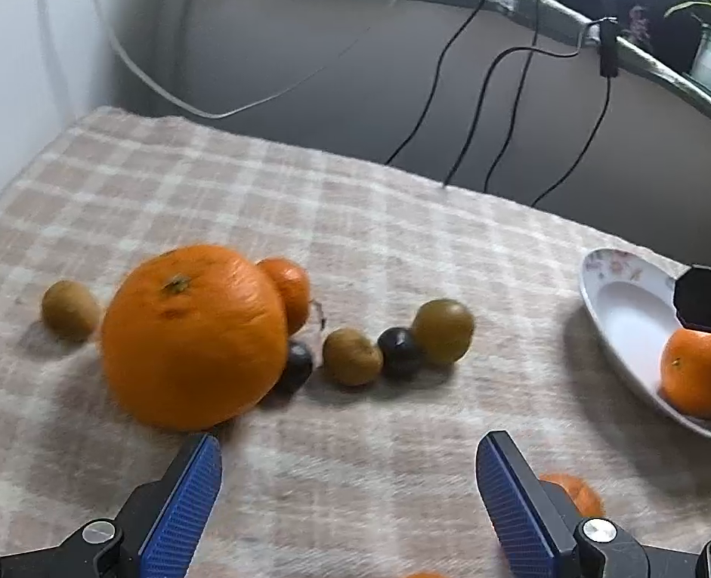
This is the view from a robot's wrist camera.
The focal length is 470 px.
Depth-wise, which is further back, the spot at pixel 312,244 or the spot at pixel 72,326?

Looking at the spot at pixel 312,244 and the spot at pixel 72,326, the one further back is the spot at pixel 312,244.

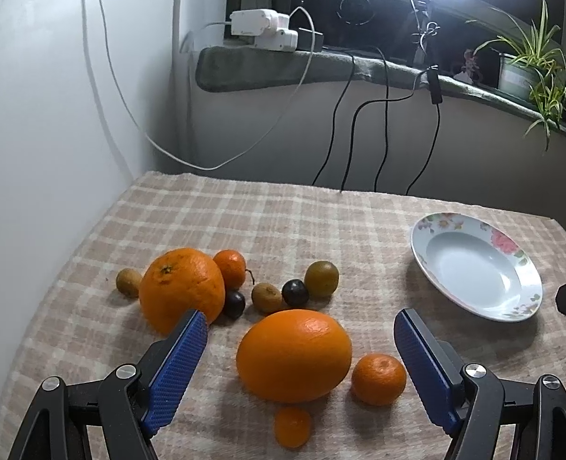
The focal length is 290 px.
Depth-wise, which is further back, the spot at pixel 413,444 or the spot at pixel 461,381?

Looking at the spot at pixel 413,444 and the spot at pixel 461,381, the one further back is the spot at pixel 413,444.

